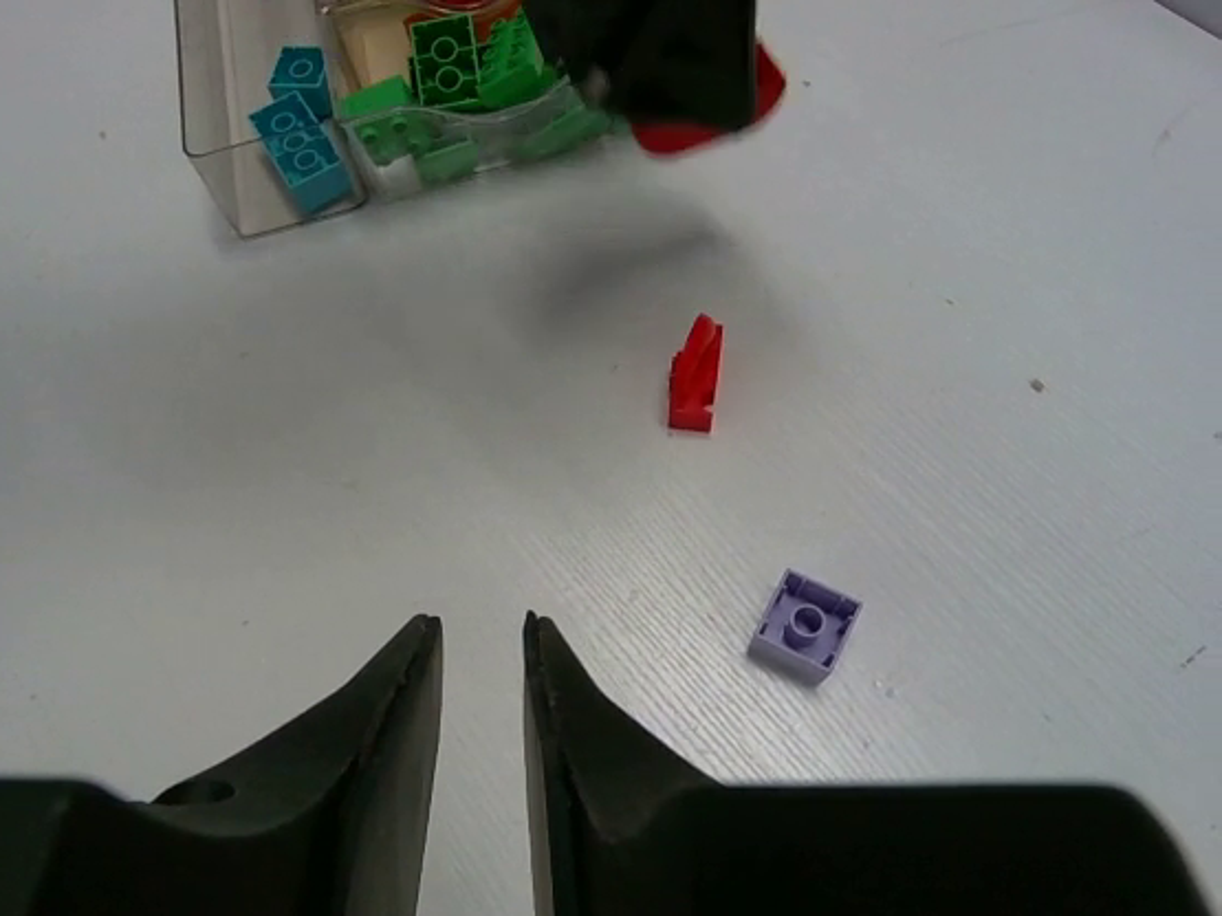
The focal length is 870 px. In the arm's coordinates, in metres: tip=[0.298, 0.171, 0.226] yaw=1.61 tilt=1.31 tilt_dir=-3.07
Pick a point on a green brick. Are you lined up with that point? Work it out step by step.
Green brick: at (397, 133)
Where the gripper would land if it went straight down: (560, 801)
Offset right in the image ≈ -0.073 m
Offset up in the image ≈ 0.309 m
Image right, in the arm's axes = (cos(yaw), sin(yaw)) = (cos(1.61), sin(1.61)) = (-0.039, 0.999)
Image up, in the arm's axes = (-sin(yaw), cos(yaw)) = (-0.999, -0.039)
Move = offset right × image right + offset up × image up = -0.073 × (-0.039, 0.999) + 0.309 × (-0.999, -0.039) = (-0.306, -0.085) m
Goal = tip + move = (0.298, 0.171) + (-0.306, -0.085) = (-0.008, 0.086) m
Distance to move = √((-0.306)² + (-0.085)²) = 0.318 m
Lined up (within 0.02 m)? 0.318 ≥ 0.02, so no
